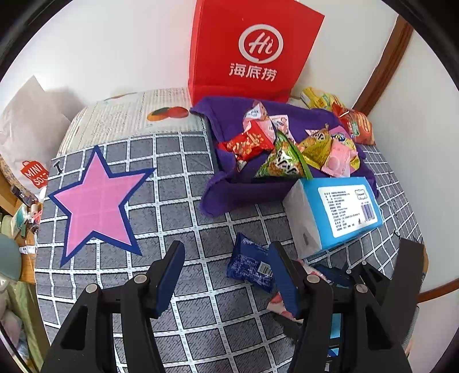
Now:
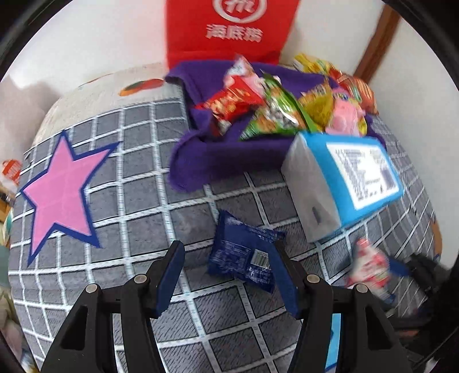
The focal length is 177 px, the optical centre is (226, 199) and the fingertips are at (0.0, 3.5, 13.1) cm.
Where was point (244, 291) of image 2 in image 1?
[251, 291]
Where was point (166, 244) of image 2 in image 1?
[196, 255]
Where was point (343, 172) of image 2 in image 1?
[328, 209]
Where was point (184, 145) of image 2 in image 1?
[215, 184]
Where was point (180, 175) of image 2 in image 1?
[209, 204]
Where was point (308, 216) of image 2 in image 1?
[300, 239]
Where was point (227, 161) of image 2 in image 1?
[244, 197]
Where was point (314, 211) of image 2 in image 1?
[304, 236]
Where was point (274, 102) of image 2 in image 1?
[282, 154]
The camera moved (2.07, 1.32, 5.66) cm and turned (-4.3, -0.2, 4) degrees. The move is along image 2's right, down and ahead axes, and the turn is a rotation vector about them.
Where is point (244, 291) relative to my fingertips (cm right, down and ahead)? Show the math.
Same point in image 1: (251, 291)
Lens distortion: too large to triangulate
Depth by eye ≈ 12.9 cm
Right of the camera ≈ 1.5 cm
Down from the camera ≈ 7.5 cm
Offset = (right, down, depth) - fingertips = (1.5, 7.5, 12.9) - (0.0, 3.5, 13.1) = (1.5, 4.0, -0.2) cm
Between the fingers? no
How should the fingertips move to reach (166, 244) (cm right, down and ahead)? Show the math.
Same point in image 1: (196, 255)
Lens distortion: small
With the camera's turn undone = (196, 255) rotated by (4.3, 0.2, -4) degrees = (201, 243)
Parallax in x = 201 - 166 = 35 px
Pixels from centre = 201 - 226 = -25 px
Depth = (focal length · move right - pixels from centre · move ahead) / parallax = (177 · 2.07 - (-25) · 5.66) / 35 = (366.39 - (-141.5)) / 35 = 507.89 / 35 = 14.5 cm
Right of the camera ≈ -5.2 cm
Down from the camera ≈ 4.0 cm
Offset = (right, down, depth) - fingertips = (-5.2, 4.0, 14.5) - (0.0, 3.5, 13.1) = (-5.2, 0.5, 1.4) cm
Between the fingers? no
